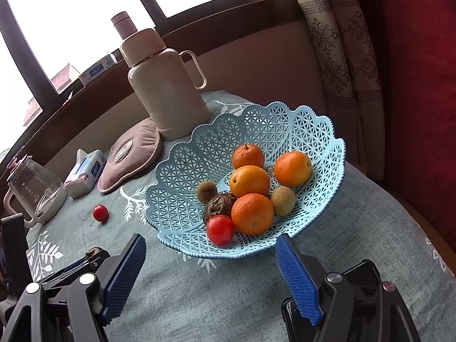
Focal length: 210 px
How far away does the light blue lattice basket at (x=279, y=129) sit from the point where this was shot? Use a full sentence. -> The distance from the camera to the light blue lattice basket at (x=279, y=129) is 25.4 cm.
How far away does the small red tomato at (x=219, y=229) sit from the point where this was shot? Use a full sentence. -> The distance from the camera to the small red tomato at (x=219, y=229) is 17.9 cm.
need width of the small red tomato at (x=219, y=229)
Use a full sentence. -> The real-world width of the small red tomato at (x=219, y=229) is close to 2.5 cm.
